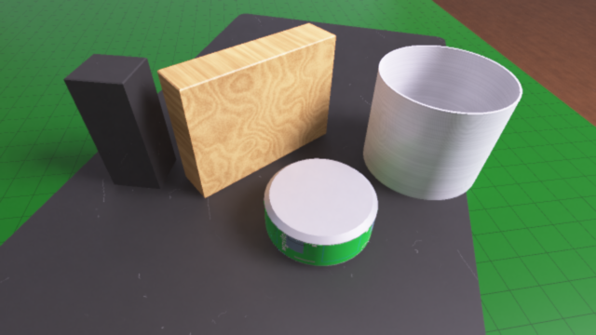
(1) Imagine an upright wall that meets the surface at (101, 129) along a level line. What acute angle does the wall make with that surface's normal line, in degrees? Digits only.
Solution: 90
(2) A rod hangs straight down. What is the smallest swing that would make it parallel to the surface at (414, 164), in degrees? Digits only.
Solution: 1
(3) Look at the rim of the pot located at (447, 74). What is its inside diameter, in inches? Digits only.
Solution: 4.2
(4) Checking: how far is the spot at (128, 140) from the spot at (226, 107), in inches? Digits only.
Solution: 3.2
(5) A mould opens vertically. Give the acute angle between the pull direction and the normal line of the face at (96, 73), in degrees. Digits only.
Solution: 0
